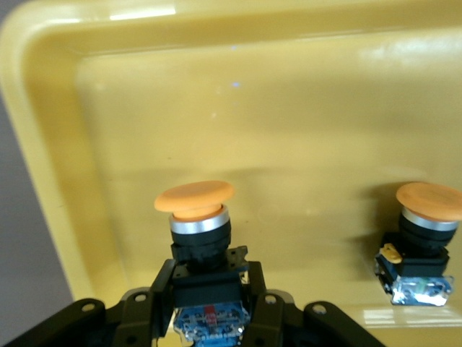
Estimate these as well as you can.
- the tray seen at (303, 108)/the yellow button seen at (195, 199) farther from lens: tray
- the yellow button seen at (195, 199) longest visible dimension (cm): 3.6
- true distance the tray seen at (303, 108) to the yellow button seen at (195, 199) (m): 0.087
